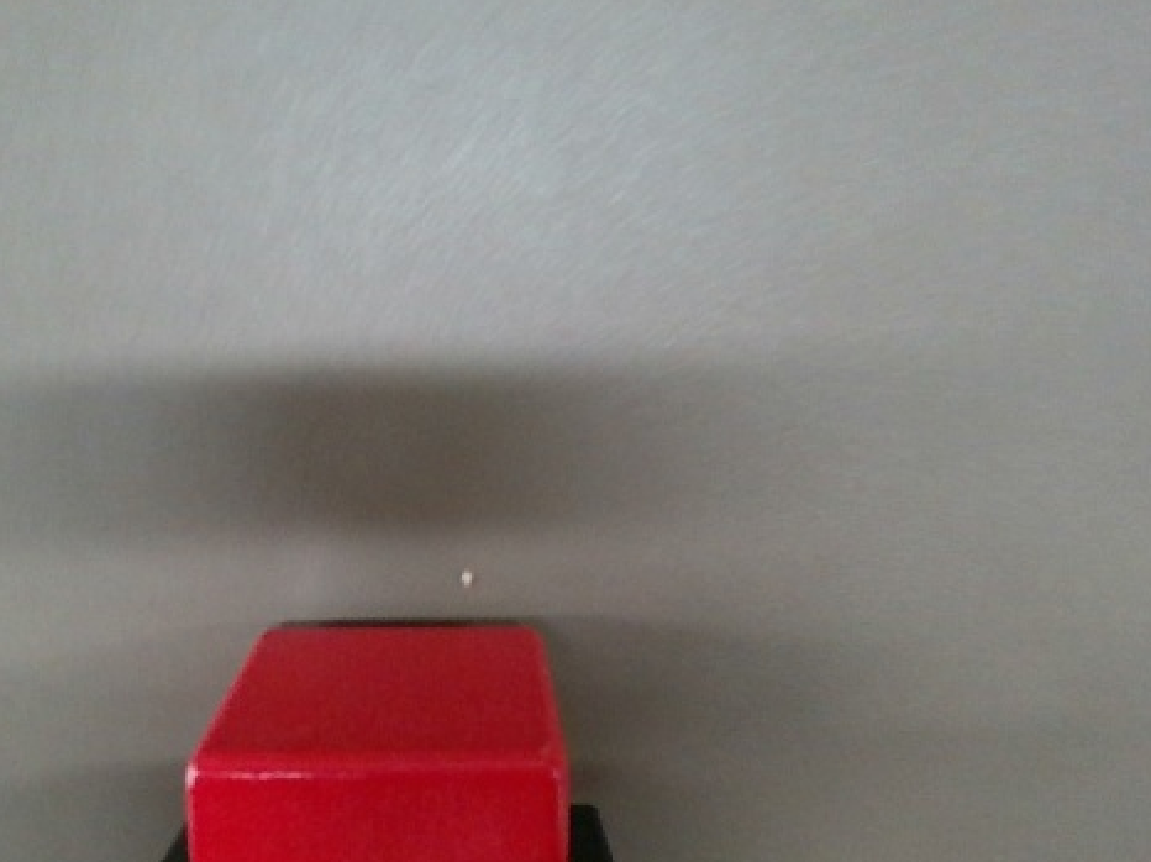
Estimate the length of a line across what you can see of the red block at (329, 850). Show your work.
True size ~ 4.9 cm
Opposite edges: (191, 850), (566, 850)
Size in pixels = 566 - 191 = 375 px
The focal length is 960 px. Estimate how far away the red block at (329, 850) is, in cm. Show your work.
Distance from the camera = focal length * true size / size in pixels = 960 * 4.9 / 375 = 12.5 cm
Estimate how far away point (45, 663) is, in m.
0.174
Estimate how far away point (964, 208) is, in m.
0.159
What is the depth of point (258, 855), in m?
0.124
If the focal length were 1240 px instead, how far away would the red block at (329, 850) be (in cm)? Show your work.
Distance from the camera = focal length * true size / size in pixels = 1240 * 4.9 / 375 = 16.2 cm
